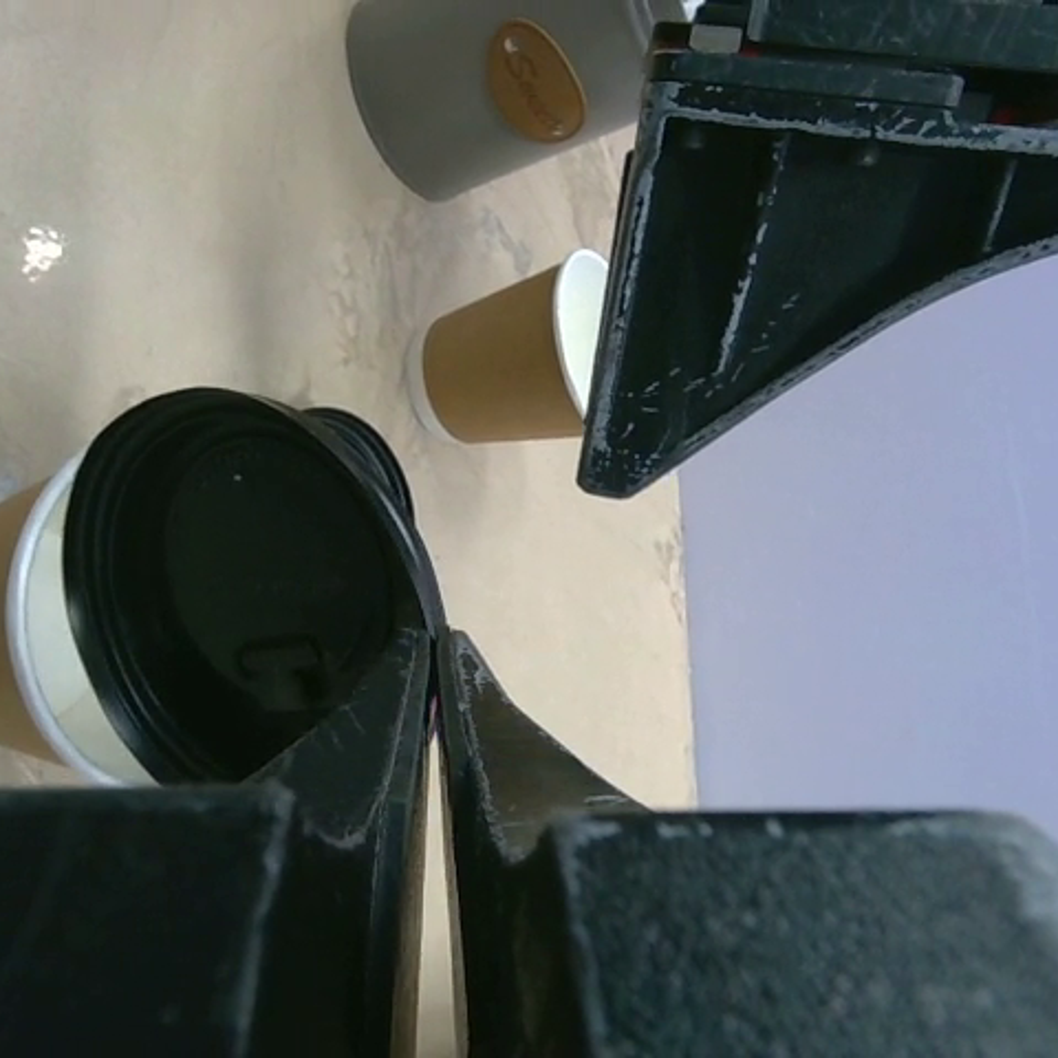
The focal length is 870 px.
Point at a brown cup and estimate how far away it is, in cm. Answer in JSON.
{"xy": [499, 373], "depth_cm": 38.7}
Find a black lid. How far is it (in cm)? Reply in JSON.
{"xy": [239, 578], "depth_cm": 16.6}
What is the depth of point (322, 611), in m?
0.163
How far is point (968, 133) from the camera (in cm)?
13.9
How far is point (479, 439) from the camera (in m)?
0.433
